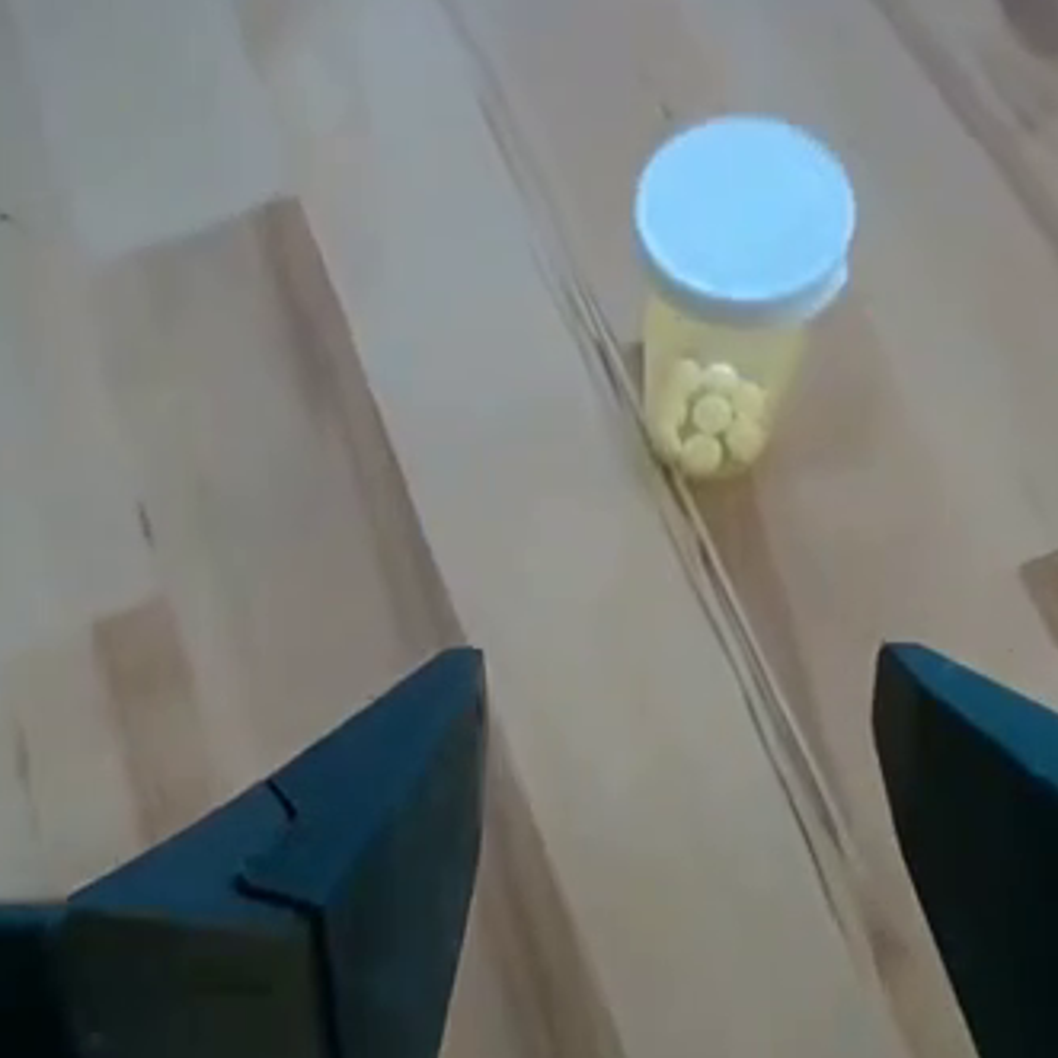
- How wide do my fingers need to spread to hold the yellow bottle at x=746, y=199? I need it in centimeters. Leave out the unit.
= 2.2
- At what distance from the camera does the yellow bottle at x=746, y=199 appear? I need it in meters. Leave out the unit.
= 0.123
